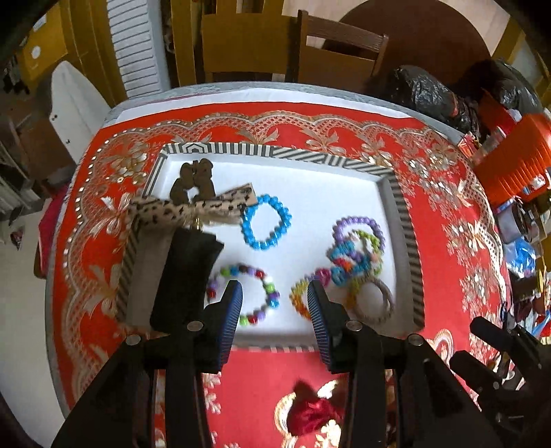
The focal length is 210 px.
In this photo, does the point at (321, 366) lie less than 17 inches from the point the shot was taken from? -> Yes
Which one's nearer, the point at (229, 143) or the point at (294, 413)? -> The point at (294, 413)
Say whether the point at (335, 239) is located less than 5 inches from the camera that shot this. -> No
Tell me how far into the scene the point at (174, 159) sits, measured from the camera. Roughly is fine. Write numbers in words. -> Ten inches
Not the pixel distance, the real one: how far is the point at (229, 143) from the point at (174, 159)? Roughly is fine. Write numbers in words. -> Three inches
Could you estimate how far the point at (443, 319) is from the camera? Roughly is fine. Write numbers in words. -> Nine inches
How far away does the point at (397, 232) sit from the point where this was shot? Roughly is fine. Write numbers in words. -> Ten inches
